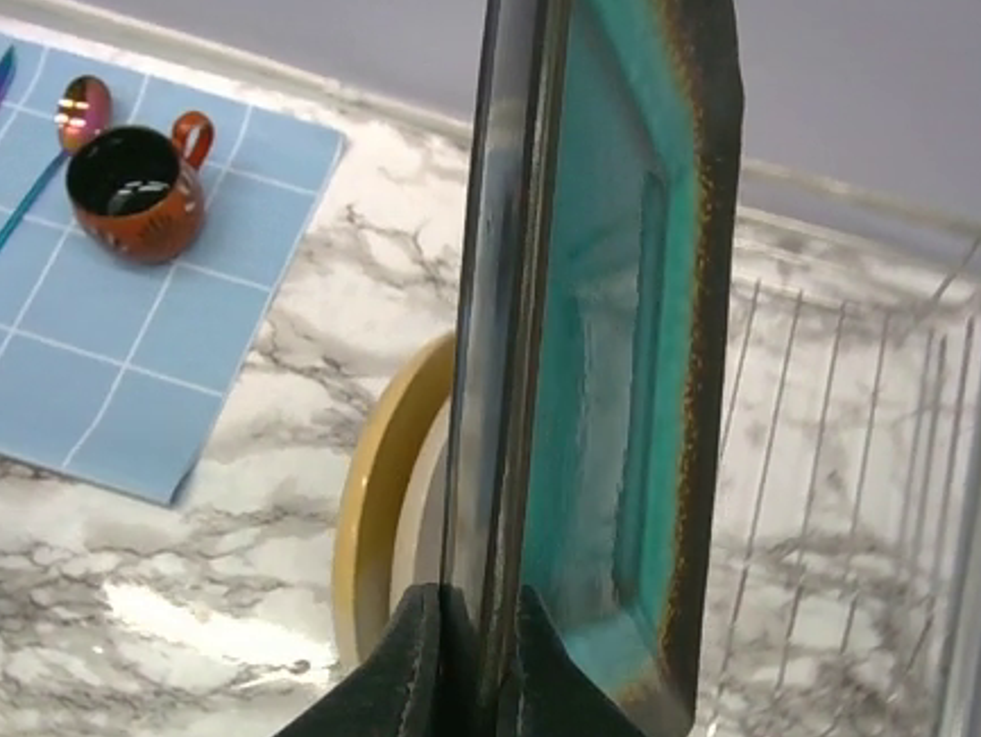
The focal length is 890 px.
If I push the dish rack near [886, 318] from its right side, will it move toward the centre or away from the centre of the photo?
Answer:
toward the centre
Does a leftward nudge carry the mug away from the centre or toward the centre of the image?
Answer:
away from the centre
